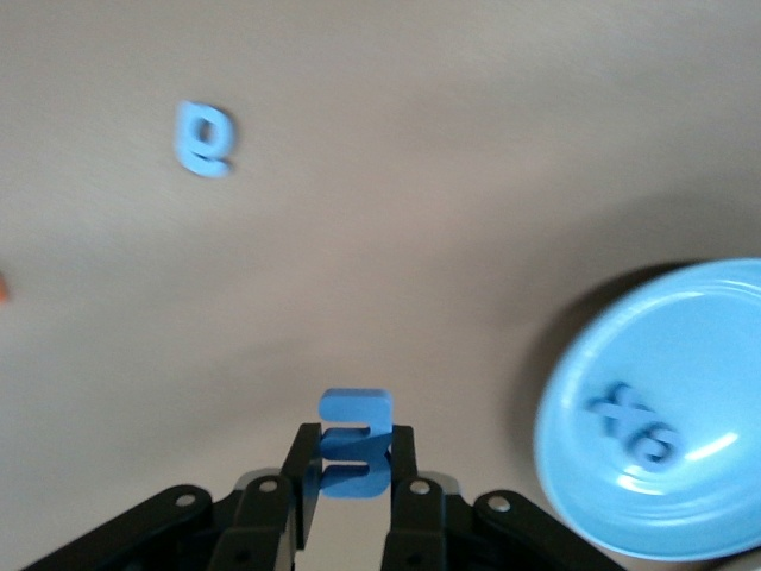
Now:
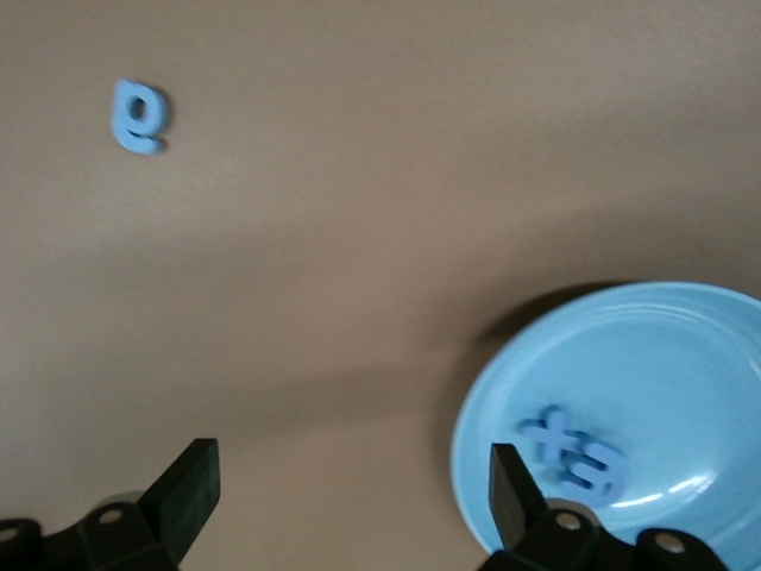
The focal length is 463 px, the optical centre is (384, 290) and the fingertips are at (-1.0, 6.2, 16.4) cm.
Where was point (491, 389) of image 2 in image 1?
[567, 372]
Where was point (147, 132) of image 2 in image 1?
[215, 154]
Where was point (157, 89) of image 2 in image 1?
[223, 110]
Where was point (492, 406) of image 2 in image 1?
[566, 388]
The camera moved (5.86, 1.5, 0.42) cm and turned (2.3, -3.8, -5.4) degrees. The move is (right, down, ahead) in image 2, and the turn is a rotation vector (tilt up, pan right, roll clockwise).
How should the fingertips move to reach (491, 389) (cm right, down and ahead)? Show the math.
In image 1: (567, 372)
Lens distortion: small
Corrected for the turn = (567, 372) rotated by (-2.3, 3.8, 5.4) degrees = (595, 413)
Shift in x = 595 - 491 = 104 px
Pixels from centre = 595 - 384 = 211 px
Depth = (focal length · move right - pixels from centre · move ahead) / shift = (463 · 5.86 - 211 · 0.42) / 104 = (2713.18 - 88.62) / 104 = 2624.56 / 104 = 25.2 cm
Right of the camera = (x - centre x) · depth / focal length = (491 - 384) · 25.2 / 463 = 5.8 cm
Down from the camera = (y - centre y) · depth / focal length = (389 - 290) · 25.2 / 463 = 5.4 cm
From the fingertips = (right, down, depth) - fingertips = (5.8, 5.4, 25.2) - (-1.0, 6.2, 16.4) = (6.8, -0.8, 8.8) cm
Between the fingers? no
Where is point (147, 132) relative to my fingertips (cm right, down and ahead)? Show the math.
In image 1: (215, 154)
Lens distortion: small
Corrected for the turn = (215, 154) rotated by (-2.3, 3.8, 5.4) degrees = (263, 163)
Shift in x = 263 - 147 = 116 px
Pixels from centre = 263 - 384 = -121 px
Depth = (focal length · move right - pixels from centre · move ahead) / shift = (463 · 5.86 - (-121) · 0.42) / 116 = (2713.18 - (-50.82)) / 116 = 2764 / 116 = 23.8 cm
Right of the camera = (x - centre x) · depth / focal length = (147 - 384) · 23.8 / 463 = -12.2 cm
Down from the camera = (y - centre y) · depth / focal length = (132 - 290) · 23.8 / 463 = -8.1 cm
From the fingertips = (right, down, depth) - fingertips = (-12.2, -8.1, 23.8) - (-1.0, 6.2, 16.4) = (-11.2, -14.3, 7.4) cm
Between the fingers? no
